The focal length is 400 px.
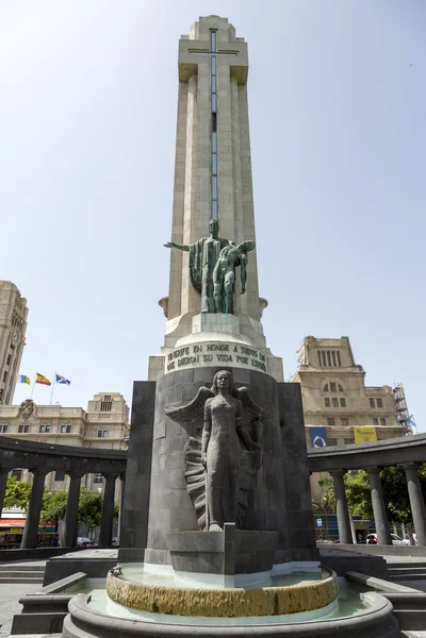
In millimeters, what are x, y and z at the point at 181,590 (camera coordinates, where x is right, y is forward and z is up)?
(-726, 9344, -6291)

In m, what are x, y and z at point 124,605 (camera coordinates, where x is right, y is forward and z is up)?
(-2.22, 10.10, -7.17)

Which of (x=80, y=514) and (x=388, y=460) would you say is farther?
(x=80, y=514)

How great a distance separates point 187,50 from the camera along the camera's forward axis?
1341 inches

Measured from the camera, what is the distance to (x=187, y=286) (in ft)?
85.0

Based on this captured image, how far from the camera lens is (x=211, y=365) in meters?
17.2

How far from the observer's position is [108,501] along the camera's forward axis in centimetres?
3344

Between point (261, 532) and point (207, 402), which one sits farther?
point (207, 402)

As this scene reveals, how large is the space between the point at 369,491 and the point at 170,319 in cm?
4337

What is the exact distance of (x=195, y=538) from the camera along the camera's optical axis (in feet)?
37.7

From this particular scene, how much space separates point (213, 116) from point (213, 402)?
83.9ft

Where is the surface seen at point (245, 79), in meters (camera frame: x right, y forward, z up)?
(2.79, 34.72, 20.63)

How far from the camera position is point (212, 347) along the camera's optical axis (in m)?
17.7

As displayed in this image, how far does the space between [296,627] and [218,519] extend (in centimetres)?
509

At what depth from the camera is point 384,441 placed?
29766mm

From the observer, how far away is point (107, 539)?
104 feet

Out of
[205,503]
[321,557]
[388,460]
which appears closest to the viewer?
[205,503]

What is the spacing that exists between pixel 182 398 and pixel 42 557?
21894 mm

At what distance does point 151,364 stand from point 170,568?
980 cm

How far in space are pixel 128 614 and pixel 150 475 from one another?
7.89m

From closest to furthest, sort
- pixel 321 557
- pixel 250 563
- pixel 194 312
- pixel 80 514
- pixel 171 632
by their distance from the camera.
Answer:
pixel 171 632 < pixel 250 563 < pixel 321 557 < pixel 194 312 < pixel 80 514

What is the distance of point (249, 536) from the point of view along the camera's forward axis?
1174 centimetres

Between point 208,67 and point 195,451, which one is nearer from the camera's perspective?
point 195,451
